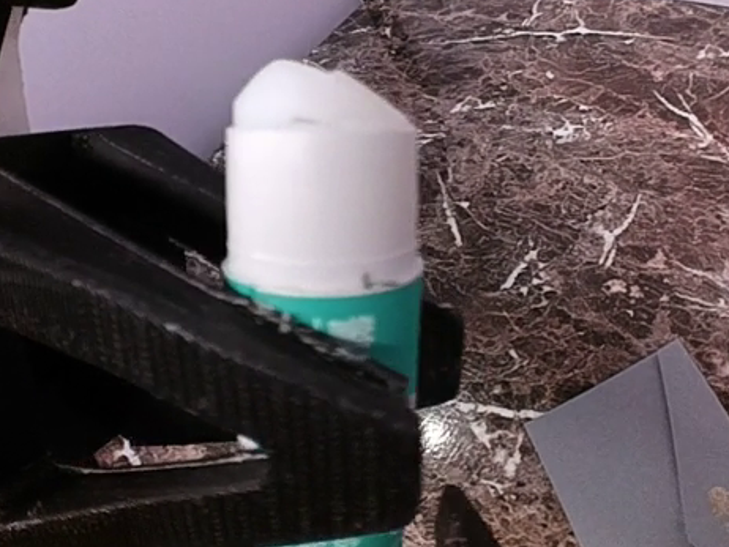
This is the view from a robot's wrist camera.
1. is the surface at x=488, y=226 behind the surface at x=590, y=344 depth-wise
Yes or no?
Yes
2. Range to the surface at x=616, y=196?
About 37.4 centimeters
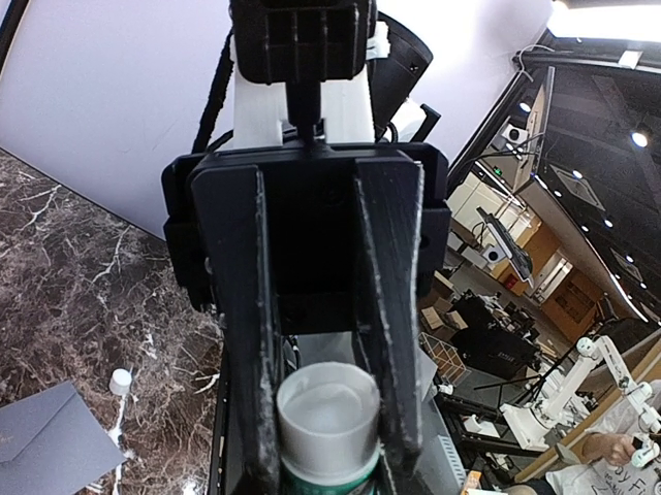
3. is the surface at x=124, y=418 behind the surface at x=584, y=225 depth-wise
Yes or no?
No
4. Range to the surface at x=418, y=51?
About 16.1 centimeters
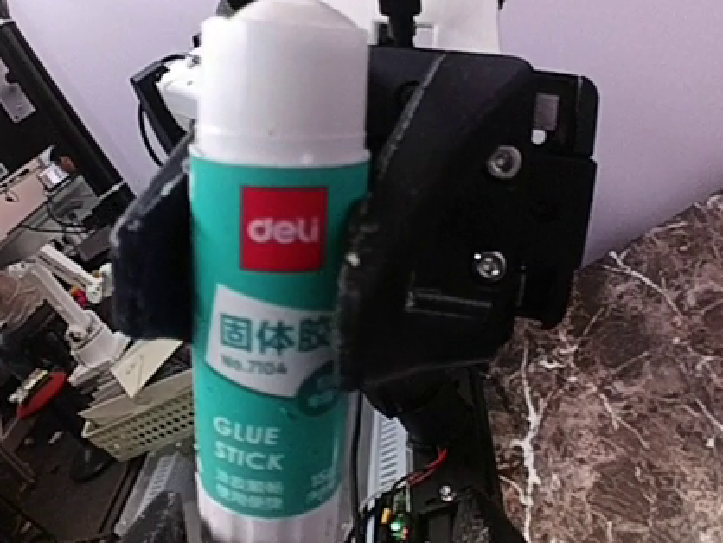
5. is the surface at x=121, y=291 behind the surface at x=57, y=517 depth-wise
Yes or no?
No
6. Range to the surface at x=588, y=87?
About 13.2 centimeters
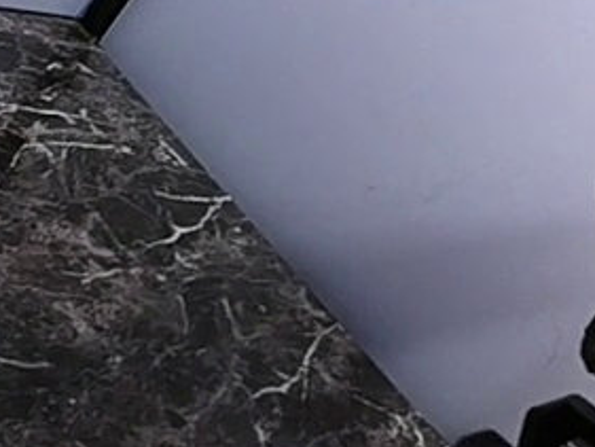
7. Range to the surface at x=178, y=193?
About 69.4 centimeters
